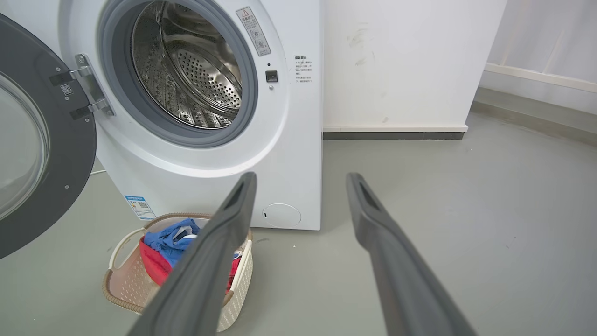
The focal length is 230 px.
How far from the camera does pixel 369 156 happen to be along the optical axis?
102.6 centimetres

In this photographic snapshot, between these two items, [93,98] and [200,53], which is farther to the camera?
[200,53]

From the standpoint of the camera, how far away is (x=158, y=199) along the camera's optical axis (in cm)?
67.9

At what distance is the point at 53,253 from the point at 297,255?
0.792 metres

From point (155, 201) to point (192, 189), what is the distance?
0.156 metres

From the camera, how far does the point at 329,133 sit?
1108mm

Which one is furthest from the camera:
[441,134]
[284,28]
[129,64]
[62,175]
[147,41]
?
[441,134]

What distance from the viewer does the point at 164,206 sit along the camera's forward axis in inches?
27.49

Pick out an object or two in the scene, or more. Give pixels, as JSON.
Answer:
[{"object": "door", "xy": [32, 149]}]

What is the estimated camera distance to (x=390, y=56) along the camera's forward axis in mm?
904

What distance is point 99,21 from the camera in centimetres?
42.1

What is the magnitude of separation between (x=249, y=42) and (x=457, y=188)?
0.847m

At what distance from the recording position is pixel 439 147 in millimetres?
1041

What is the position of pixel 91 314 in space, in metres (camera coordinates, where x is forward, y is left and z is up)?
(0.552, 0.513, -0.372)

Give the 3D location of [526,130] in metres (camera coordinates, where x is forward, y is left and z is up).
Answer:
(1.103, -1.146, 0.178)

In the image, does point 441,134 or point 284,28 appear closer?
point 284,28

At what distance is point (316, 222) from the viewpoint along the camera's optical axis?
666mm

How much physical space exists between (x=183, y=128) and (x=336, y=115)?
0.687m
